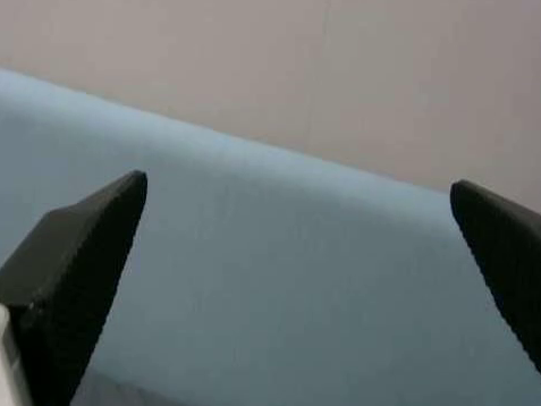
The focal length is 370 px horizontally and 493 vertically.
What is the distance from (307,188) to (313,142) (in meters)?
0.197

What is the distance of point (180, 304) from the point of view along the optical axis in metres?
0.588

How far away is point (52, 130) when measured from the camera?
54.1cm

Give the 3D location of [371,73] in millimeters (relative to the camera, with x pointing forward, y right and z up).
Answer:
(713, 196, 190)

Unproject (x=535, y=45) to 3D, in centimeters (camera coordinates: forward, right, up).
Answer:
(69.0, 50.0, 22.2)

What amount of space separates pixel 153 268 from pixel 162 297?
0.039 m

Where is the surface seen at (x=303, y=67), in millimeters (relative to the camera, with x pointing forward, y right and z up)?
(718, 64, 199)

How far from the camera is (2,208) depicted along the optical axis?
57.5cm

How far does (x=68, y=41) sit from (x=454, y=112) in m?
0.776

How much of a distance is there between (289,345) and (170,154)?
287 mm

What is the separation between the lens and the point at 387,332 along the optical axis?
0.567 m

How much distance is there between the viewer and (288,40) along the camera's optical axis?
0.712 m

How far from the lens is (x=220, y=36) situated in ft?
2.351

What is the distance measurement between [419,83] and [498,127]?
16.8 cm

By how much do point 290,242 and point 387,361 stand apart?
207mm

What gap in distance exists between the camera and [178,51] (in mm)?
724

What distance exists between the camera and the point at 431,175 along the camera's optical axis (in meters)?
0.738

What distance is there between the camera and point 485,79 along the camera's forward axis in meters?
0.705
